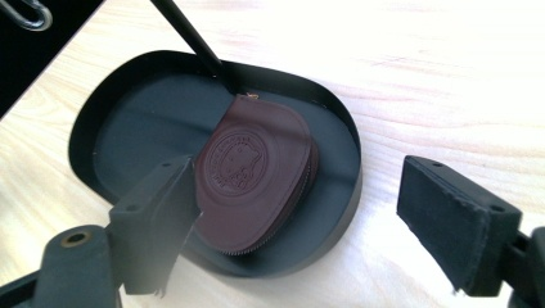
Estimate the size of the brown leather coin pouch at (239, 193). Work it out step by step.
Real size ≈ 10.6 cm
Edges: (208, 243), (292, 110)
Apparent size = sqrt((292 - 208)^2 + (243 - 110)^2) = 157 px
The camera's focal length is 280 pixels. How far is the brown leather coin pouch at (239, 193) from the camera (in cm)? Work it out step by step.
Distance from the camera = focal length * real size / apparent size = 280 * 10.6 / 157 = 18.9 cm
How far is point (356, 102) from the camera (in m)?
0.222
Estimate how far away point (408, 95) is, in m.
0.210
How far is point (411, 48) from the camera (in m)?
0.227
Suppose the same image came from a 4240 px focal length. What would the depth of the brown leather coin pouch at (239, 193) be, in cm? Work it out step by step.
Distance from the camera = focal length * real size / apparent size = 4240 * 10.6 / 157 = 286.3 cm
